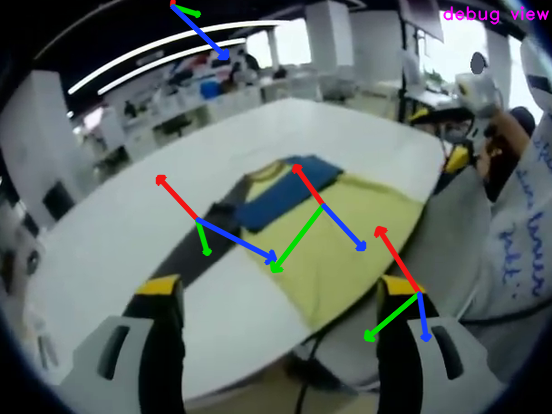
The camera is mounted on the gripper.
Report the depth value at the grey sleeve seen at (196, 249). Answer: I'd estimate 39.4 cm.
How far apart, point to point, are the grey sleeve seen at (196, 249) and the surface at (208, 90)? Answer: It's about 249.2 cm.
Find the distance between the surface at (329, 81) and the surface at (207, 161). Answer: I'd say 334.0 cm.
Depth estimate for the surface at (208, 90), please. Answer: It's about 211.5 cm away.
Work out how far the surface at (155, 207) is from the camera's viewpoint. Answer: Close to 53.6 cm.
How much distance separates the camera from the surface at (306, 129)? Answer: Its depth is about 78.8 cm.
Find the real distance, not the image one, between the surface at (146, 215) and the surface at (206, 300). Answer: 38.5 cm or so.
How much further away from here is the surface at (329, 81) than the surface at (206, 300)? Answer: 261.9 cm.
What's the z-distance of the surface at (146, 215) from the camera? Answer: It's roughly 51.7 cm from the lens.
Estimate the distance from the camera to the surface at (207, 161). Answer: Looks like 70.1 cm.
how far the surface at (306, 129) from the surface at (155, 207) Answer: My estimate is 67.7 cm.
